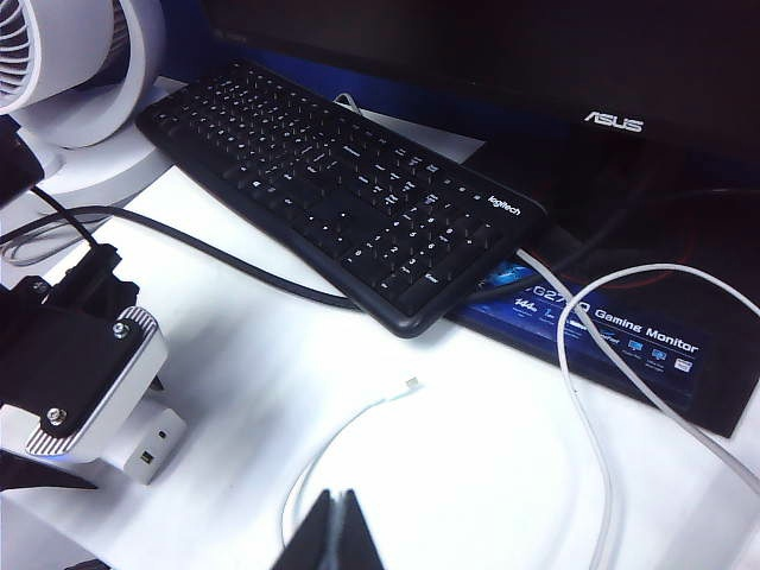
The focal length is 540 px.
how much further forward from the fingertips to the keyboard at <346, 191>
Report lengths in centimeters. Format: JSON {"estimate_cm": 36.1}
